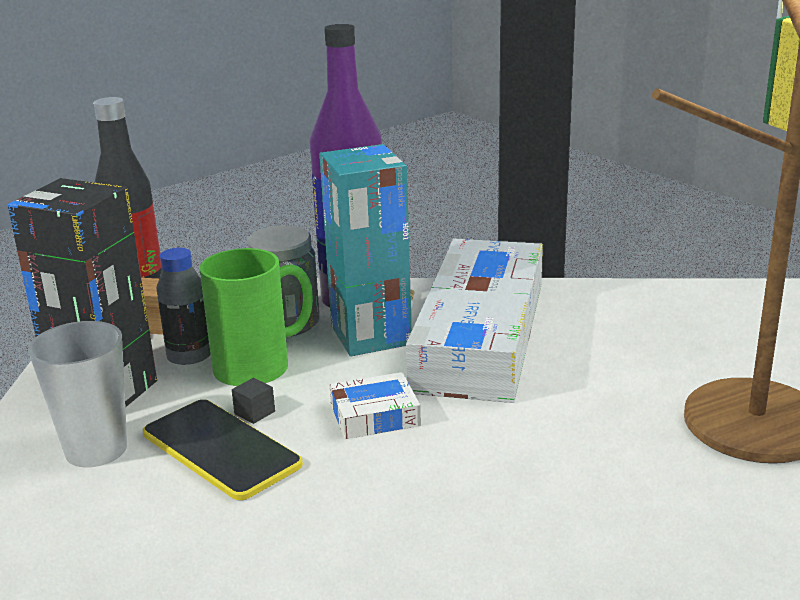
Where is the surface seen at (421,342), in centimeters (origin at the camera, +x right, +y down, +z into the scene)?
(2.0, 3.9, 96.7)

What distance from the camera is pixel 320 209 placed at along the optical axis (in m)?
1.109

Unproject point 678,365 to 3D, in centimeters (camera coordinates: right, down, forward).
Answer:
(27.2, 6.4, 102.2)

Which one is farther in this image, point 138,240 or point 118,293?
point 138,240

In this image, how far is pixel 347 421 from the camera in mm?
917

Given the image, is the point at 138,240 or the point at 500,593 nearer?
the point at 500,593

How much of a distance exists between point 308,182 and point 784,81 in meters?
3.305

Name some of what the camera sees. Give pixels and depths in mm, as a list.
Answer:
- phone (223,449): 903 mm

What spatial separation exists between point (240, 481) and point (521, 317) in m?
0.316

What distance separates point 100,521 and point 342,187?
1.202 feet

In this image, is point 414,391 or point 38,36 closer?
point 414,391

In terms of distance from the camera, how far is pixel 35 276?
0.929 meters

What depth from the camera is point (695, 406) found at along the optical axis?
92.9 centimetres

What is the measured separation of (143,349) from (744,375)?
57.5 cm

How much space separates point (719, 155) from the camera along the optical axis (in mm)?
3785

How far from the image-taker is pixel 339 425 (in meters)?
0.941

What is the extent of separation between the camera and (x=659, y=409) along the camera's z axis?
952 millimetres

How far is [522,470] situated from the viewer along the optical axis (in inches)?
34.47
